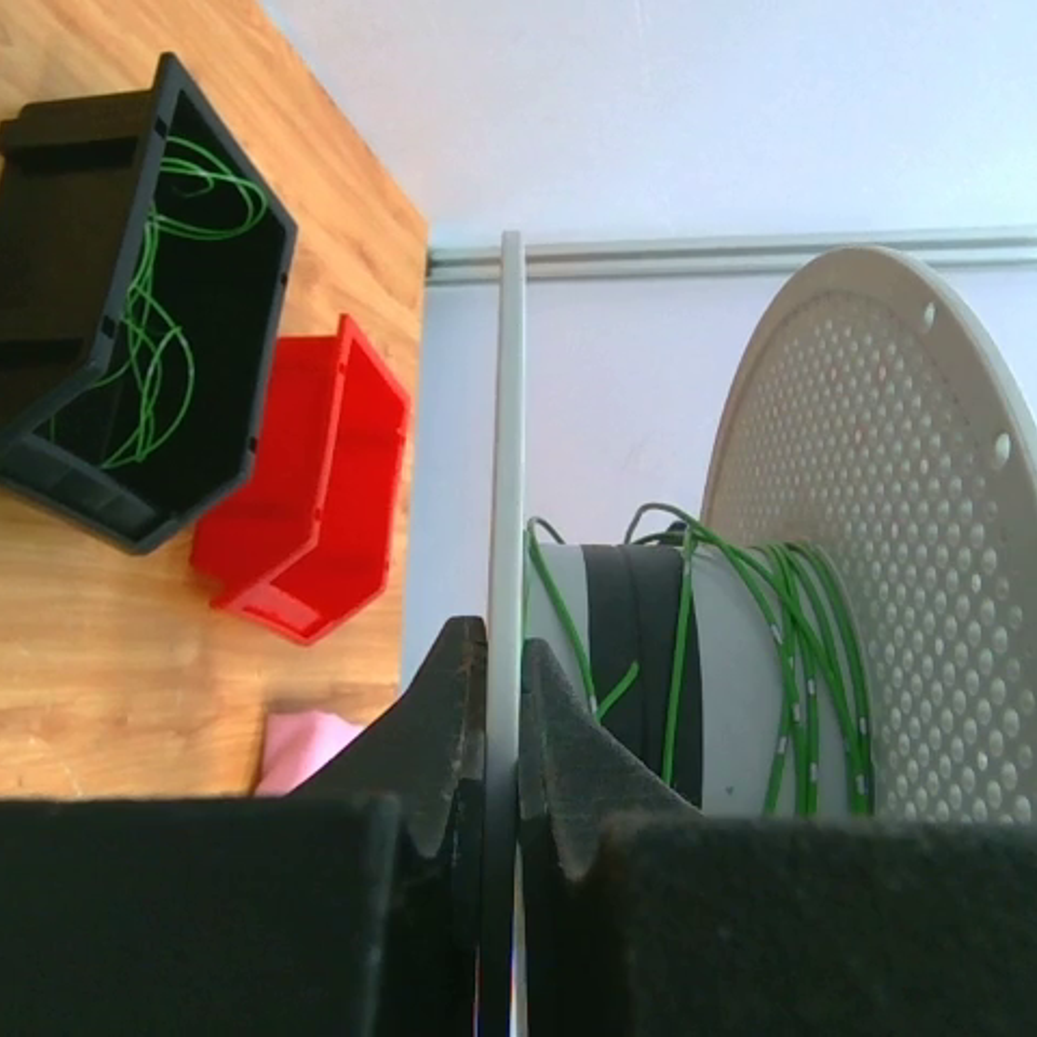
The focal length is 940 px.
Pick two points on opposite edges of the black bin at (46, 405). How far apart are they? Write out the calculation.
Real size ~ 18.7 cm
Opposite edges: (58, 513), (192, 81)
Size in pixels = sqrt((192 - 58)**2 + (513 - 81)**2) = 452 px
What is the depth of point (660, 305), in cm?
94.0
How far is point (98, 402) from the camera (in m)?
0.444
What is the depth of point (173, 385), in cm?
45.8
